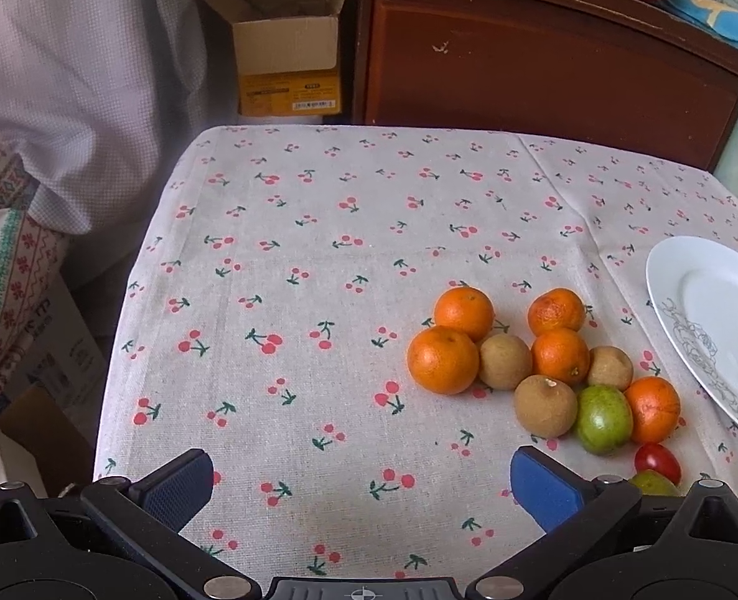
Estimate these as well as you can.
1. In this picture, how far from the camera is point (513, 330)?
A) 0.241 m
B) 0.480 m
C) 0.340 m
A
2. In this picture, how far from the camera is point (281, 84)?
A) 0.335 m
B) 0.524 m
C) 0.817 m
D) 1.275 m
B
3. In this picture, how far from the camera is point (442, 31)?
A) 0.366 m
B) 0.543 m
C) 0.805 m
A
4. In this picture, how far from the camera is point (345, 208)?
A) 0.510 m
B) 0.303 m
B
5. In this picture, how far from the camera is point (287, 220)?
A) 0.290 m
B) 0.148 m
A
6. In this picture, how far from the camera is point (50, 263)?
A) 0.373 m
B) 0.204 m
A
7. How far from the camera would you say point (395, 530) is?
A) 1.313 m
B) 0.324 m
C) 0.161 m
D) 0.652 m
C
